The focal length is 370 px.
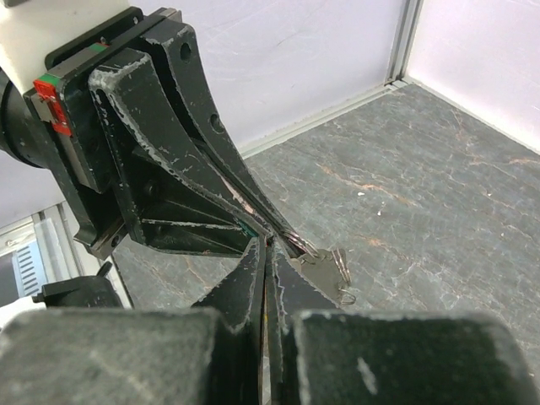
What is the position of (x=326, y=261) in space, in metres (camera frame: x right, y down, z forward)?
(0.030, 0.031, 0.192)

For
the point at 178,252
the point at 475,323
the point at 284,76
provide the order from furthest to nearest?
the point at 284,76 → the point at 178,252 → the point at 475,323

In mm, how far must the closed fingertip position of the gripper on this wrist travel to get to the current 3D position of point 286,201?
443

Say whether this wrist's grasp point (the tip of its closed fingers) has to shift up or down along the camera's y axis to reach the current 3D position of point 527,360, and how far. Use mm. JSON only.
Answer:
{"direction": "down", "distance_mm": 166}

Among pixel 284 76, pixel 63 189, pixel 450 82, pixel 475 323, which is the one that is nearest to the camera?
pixel 475 323

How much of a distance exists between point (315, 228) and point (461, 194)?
0.813 ft

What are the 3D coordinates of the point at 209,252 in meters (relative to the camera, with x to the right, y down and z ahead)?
(-0.031, 0.026, 0.188)

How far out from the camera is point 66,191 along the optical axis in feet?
0.49

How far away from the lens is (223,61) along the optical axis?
0.61m

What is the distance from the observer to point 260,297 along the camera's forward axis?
0.09 metres

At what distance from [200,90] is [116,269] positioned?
0.44 metres

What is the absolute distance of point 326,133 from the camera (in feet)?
2.30

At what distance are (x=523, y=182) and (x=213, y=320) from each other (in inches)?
27.75

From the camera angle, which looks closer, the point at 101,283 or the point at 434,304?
the point at 101,283

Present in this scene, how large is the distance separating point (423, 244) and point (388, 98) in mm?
369

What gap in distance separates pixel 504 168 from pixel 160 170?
642mm

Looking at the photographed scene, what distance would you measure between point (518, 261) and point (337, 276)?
43.8 centimetres

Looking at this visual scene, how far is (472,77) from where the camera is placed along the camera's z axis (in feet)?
2.36

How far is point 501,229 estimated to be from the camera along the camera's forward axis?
1.764 ft

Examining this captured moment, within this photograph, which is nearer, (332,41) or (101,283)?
(101,283)

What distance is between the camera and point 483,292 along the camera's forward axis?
1.556 feet

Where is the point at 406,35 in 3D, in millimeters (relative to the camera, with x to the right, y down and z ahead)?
(293, -359, 782)

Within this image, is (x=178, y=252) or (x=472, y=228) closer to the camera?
(x=178, y=252)

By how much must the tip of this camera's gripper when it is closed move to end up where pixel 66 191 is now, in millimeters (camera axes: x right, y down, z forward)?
(-83, -22, 1)

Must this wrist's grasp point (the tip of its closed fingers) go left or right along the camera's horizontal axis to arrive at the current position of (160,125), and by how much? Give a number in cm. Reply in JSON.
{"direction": "left", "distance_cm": 3.9}

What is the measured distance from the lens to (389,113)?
734 millimetres

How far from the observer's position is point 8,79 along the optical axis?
5.90 inches
